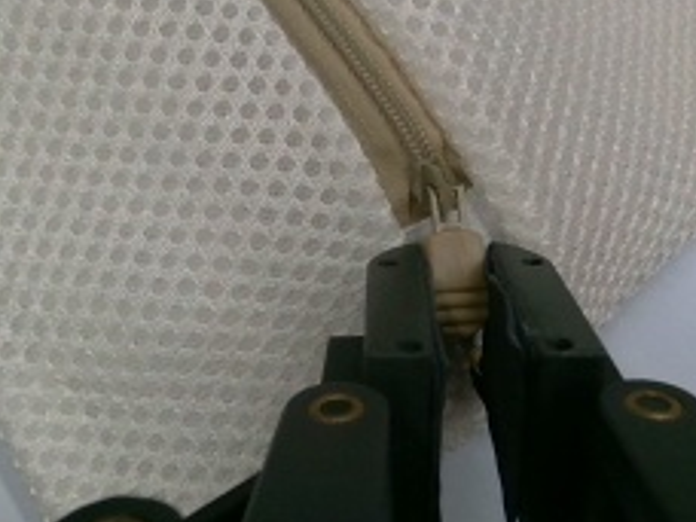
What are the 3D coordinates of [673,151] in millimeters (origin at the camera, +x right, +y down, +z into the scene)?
(65, -22, 127)

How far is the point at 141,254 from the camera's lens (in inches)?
4.25

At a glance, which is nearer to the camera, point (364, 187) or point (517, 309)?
point (517, 309)

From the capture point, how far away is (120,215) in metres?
0.109

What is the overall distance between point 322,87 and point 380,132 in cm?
1.2

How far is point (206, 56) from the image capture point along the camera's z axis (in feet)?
0.345

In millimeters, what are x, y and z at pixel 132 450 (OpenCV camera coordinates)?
(-33, 29, 105)

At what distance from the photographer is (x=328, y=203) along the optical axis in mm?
106

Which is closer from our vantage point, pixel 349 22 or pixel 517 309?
pixel 517 309

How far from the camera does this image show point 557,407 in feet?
0.235

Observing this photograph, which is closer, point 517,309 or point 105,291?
point 517,309

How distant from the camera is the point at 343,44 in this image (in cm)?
10.9

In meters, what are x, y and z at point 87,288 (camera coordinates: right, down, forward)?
(-0.041, 0.004, 0.108)

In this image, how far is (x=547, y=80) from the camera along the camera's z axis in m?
0.118

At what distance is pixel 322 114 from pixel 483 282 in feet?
0.121

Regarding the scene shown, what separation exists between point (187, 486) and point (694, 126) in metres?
0.117

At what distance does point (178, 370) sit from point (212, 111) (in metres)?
0.041

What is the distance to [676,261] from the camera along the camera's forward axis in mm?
146

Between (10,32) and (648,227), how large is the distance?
117 millimetres

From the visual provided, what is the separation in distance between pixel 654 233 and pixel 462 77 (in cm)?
5.1

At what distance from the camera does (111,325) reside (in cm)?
10.7
